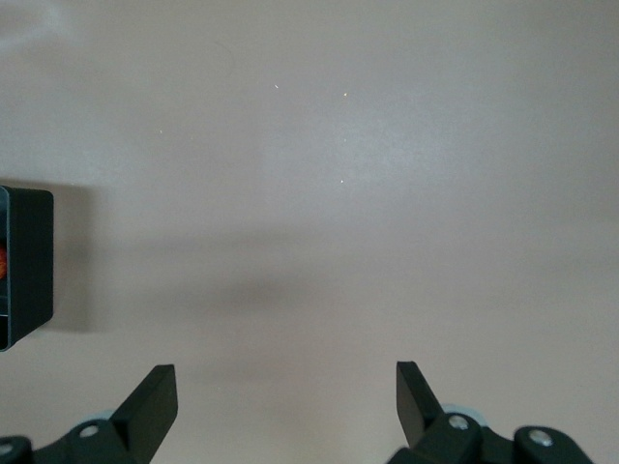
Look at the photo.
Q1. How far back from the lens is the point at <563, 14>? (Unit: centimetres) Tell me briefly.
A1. Along the camera's viewing axis, the point at <563, 14> is 56.4cm out.

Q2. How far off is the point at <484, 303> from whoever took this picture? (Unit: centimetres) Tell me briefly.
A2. The point at <484, 303> sits 62.1cm from the camera.

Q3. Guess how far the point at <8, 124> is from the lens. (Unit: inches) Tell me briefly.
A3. From where the picture was taken, the point at <8, 124> is about 23.7in away.

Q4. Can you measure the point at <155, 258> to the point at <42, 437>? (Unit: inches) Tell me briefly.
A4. A straight line from the point at <155, 258> to the point at <42, 437> would be 15.6in long.

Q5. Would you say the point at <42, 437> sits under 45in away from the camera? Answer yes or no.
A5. yes

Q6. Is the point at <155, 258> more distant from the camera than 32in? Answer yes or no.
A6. no

